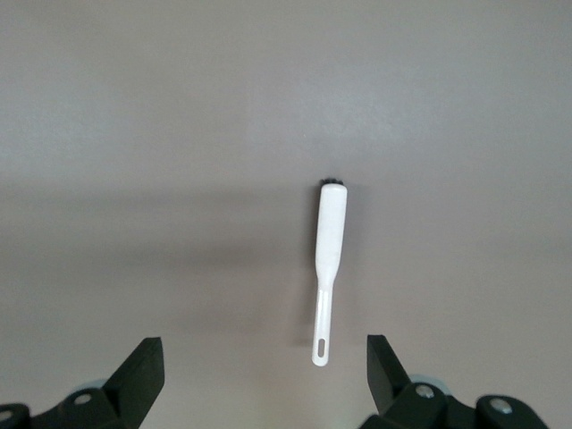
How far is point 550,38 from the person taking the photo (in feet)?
1.660

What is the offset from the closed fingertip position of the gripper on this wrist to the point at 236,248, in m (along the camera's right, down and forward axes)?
(-0.076, -0.004, 0.417)

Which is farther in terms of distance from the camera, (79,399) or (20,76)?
(20,76)

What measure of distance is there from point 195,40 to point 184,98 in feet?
0.283

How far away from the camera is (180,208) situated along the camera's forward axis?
22.38 inches

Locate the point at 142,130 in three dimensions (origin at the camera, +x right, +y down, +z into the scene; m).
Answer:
(-0.230, -0.134, 0.544)

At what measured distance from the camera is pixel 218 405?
2.106 feet

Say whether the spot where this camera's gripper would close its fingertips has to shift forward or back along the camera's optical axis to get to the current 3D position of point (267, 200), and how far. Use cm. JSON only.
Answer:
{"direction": "forward", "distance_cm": 39.9}

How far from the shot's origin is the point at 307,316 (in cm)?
60.3

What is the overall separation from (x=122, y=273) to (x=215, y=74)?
0.366 metres

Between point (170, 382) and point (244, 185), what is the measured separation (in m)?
0.393

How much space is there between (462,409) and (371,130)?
481 millimetres

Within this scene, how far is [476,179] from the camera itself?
1.802 ft

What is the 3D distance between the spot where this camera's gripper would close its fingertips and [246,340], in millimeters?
483

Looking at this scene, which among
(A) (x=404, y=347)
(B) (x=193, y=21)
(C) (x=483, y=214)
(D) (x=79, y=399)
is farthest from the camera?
(A) (x=404, y=347)

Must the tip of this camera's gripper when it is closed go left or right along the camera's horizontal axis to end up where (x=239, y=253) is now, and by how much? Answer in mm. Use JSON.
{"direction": "left", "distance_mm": 70}

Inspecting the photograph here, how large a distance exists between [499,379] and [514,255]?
0.235m

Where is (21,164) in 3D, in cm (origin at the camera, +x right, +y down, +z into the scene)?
(-43.4, -8.3, 55.8)

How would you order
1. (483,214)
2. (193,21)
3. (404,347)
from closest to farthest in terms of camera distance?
(193,21) → (483,214) → (404,347)

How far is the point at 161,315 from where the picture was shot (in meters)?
0.607

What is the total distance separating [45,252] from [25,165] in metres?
0.148

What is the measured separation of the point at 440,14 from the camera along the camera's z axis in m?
0.502

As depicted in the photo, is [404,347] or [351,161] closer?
[351,161]

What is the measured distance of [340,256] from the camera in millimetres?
547

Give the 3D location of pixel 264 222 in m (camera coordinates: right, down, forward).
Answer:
(-0.038, 0.010, 0.570)

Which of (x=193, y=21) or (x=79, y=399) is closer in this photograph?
(x=79, y=399)

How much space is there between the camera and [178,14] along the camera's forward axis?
509mm
